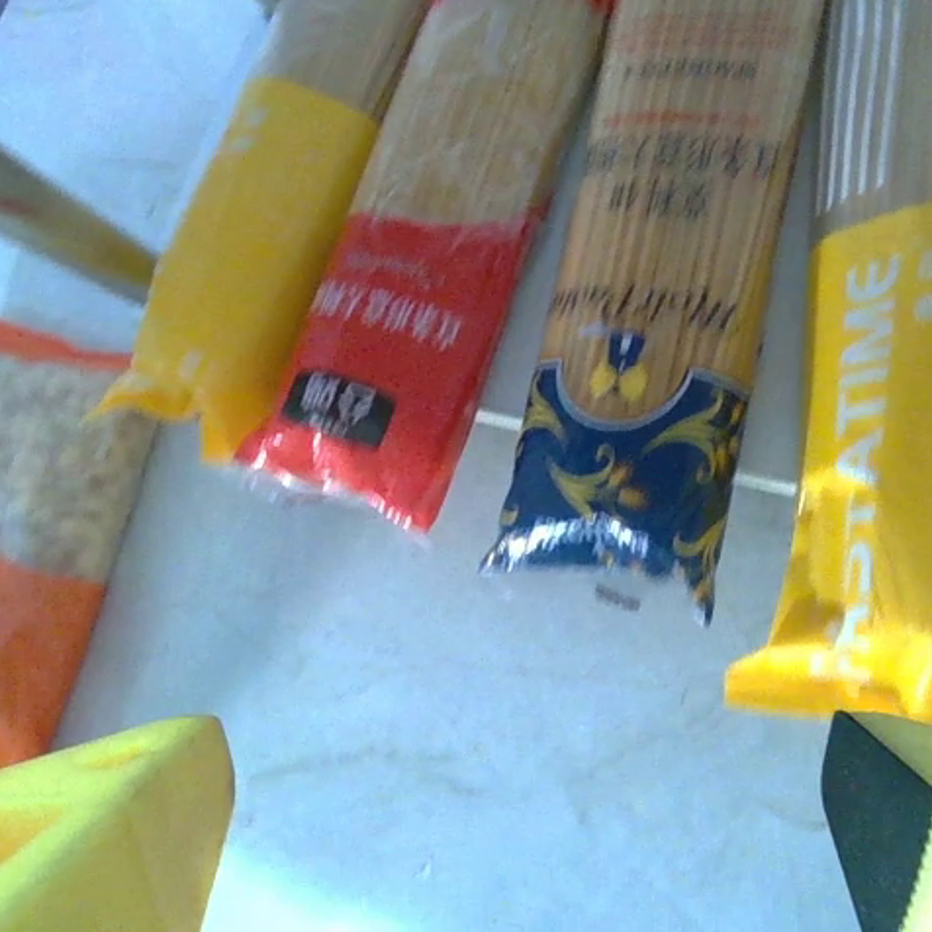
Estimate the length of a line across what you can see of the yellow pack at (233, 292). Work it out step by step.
True size ≈ 14.2 cm
Edge pixels: (181, 417), (317, 92)
Size in the image = sqrt((317 - 181)^2 + (417 - 92)^2) = 352 px
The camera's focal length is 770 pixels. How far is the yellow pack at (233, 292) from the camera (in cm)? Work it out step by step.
Depth = focal length * true size / size in the image = 770 * 14.2 / 352 = 31.1 cm
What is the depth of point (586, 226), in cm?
26.6
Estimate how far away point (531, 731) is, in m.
0.320
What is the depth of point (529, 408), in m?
0.260
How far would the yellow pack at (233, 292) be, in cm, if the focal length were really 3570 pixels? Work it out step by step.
Depth = focal length * true size / size in the image = 3570 * 14.2 / 352 = 144.0 cm
